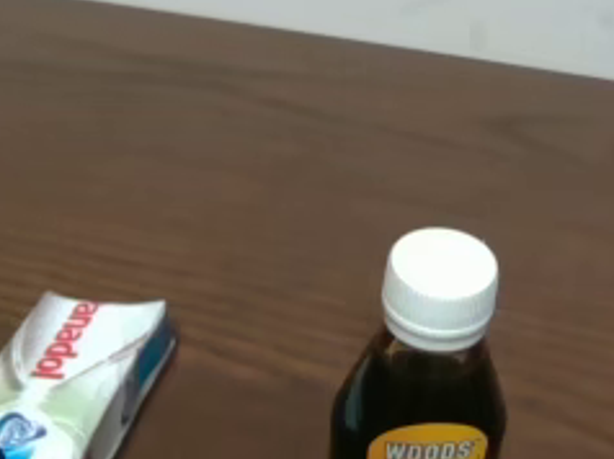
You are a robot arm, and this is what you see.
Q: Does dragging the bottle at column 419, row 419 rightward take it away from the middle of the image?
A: yes
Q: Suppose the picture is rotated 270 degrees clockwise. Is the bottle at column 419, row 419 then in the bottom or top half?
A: top
